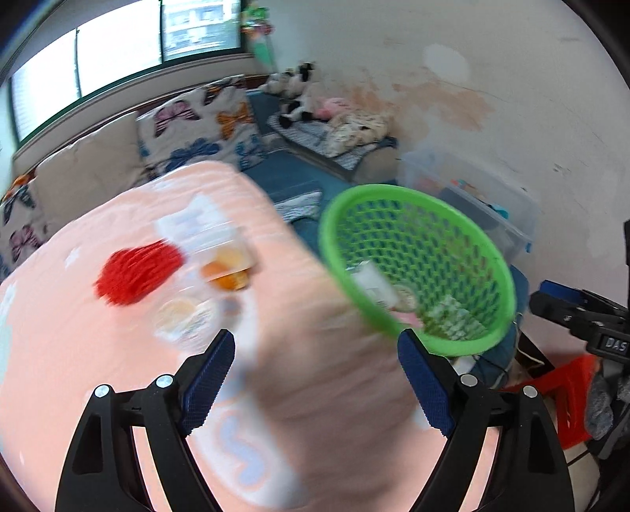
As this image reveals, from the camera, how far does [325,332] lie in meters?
0.20

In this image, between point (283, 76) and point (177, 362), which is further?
point (283, 76)

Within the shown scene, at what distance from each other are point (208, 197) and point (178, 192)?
7.1cm

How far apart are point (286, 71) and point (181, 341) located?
1.52 meters

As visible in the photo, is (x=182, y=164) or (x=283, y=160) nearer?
(x=182, y=164)

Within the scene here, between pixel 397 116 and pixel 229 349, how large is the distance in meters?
1.07

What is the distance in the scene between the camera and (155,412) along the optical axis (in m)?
0.05

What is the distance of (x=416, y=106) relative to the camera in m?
0.73

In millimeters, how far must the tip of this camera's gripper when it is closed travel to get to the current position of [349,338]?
76

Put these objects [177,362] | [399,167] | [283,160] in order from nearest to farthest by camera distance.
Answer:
[177,362] < [399,167] < [283,160]

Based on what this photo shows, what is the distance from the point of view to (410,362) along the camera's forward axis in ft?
0.31

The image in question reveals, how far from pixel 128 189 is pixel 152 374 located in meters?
0.97

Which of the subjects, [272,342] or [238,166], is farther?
[238,166]

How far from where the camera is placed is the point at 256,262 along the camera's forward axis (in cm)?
25.3

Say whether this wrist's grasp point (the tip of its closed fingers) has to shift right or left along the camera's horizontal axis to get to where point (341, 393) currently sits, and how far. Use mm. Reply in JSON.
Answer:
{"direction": "right", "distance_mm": 21}

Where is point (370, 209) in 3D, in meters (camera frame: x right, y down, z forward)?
(0.085, -0.088, 0.350)

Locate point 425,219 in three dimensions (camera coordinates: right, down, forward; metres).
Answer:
(0.184, -0.081, 0.366)

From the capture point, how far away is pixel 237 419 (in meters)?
0.15

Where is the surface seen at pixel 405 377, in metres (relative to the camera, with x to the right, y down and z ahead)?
(0.074, 0.088, 0.172)

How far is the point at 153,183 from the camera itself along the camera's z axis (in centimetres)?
38.6

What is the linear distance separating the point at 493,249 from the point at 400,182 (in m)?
0.79

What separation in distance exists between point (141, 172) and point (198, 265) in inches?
35.39

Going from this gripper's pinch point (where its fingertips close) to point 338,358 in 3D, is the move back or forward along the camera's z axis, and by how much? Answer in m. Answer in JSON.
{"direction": "forward", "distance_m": 0.055}

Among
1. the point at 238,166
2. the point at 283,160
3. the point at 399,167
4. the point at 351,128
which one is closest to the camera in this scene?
the point at 351,128

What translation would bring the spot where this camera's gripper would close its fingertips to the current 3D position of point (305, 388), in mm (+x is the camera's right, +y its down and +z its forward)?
(-6, 57, 38)

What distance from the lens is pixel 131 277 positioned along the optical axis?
19.2cm

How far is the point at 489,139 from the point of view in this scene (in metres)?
0.58
